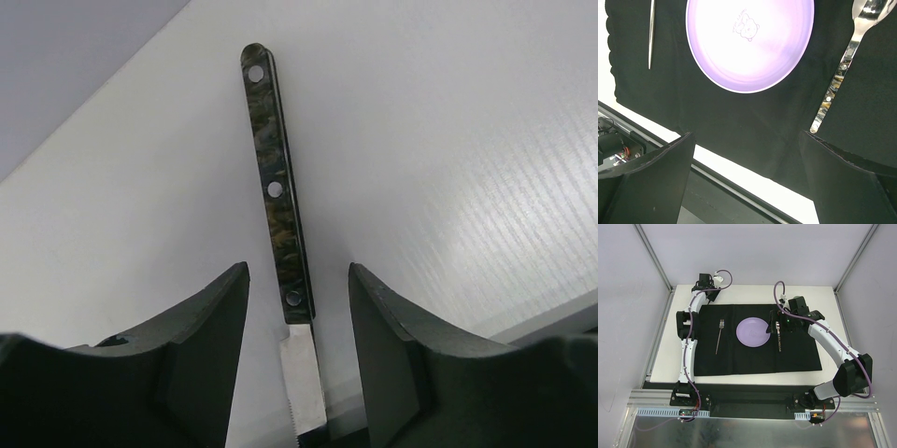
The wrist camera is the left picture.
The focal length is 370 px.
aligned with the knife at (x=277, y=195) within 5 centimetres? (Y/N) Y.
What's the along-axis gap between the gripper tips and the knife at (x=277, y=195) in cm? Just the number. 2.4
